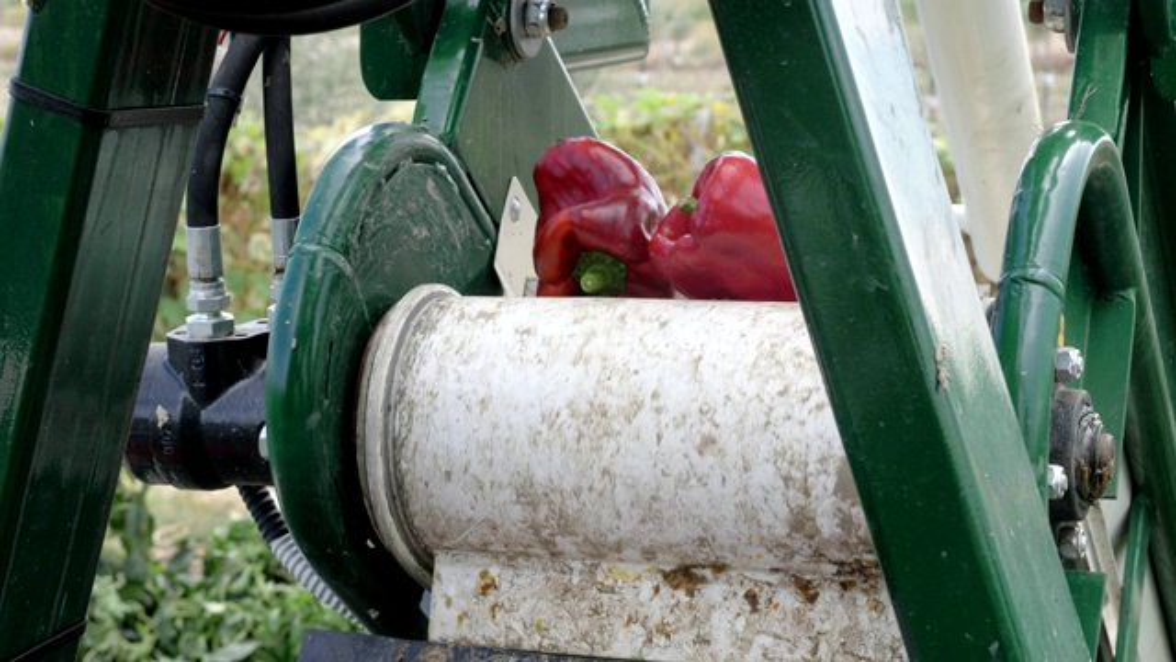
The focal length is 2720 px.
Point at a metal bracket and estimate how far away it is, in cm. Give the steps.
Pixel: (517, 243)
Edge pixels: (517, 177), (517, 295)
Size in the image = 295 − 177 = 118 px
Real size ≈ 7.5 cm
Depth = focal length × real size / size in the image = 2720 × 7.5 / 118 = 172.9 cm
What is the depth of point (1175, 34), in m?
1.810
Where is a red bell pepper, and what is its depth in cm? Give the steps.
Pixel: (596, 223)
Edge pixels: (577, 138), (612, 295)
Size in the image = √((612 − 577)² + (295 − 138)²) = 161 px
Real size ≈ 10.0 cm
Depth = focal length × real size / size in the image = 2720 × 10.0 / 161 = 168.9 cm
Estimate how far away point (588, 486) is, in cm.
146.6
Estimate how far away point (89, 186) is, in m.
1.309
